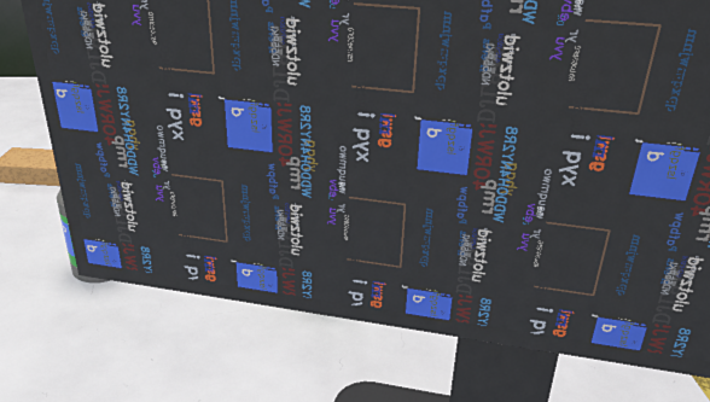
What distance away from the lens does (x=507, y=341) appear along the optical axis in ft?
1.21

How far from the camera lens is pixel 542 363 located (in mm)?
384

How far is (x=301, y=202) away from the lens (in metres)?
0.35

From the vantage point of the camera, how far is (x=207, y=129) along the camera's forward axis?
1.133 ft

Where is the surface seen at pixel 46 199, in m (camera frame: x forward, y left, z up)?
(0.768, 0.348, 0.001)

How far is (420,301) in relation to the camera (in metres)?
0.37

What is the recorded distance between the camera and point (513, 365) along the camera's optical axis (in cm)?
38.9

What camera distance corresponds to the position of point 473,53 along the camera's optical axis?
0.30 meters

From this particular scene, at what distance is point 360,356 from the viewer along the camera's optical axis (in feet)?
1.84

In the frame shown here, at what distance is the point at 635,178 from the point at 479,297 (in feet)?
0.32

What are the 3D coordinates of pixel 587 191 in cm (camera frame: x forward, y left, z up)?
(31.9, -10.6, 0.4)

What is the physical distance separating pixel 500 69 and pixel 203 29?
0.450ft

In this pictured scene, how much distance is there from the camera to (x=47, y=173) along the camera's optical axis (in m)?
0.79

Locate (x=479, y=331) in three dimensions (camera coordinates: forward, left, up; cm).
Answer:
(37.0, -6.7, -7.0)
